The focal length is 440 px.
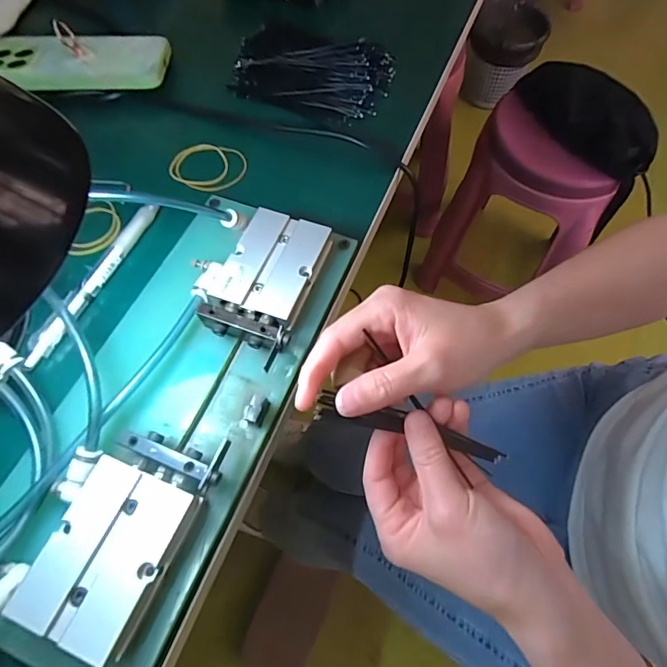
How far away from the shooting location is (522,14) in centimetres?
132.9

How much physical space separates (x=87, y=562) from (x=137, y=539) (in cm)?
2.4

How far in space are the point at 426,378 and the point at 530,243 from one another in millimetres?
1154

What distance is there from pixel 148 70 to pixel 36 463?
1.074 ft

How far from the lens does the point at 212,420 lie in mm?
262

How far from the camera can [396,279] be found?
1.163 m

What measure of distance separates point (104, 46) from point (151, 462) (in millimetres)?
382

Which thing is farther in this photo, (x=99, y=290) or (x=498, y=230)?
(x=498, y=230)

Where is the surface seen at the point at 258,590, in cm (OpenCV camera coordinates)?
(-13.8, 47.9, 85.3)

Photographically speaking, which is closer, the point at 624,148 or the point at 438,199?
the point at 624,148

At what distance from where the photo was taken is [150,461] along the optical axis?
23.6 cm

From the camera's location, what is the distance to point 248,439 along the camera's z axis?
25.6cm

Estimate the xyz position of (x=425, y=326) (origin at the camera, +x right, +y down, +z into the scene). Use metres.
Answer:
(0.049, -0.004, 0.226)

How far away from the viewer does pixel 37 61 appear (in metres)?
0.383

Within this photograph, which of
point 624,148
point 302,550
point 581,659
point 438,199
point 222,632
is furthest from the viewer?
point 438,199

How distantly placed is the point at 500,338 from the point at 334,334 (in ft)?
0.299

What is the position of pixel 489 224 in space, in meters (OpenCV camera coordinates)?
(0.443, -0.309, 1.190)

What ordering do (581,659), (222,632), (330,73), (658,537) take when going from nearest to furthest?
(581,659)
(658,537)
(330,73)
(222,632)

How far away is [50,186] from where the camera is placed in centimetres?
15.0

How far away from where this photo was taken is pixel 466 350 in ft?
0.732

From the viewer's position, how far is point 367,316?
229 millimetres

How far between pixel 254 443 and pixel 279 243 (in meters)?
0.128

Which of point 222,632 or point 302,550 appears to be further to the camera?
point 222,632
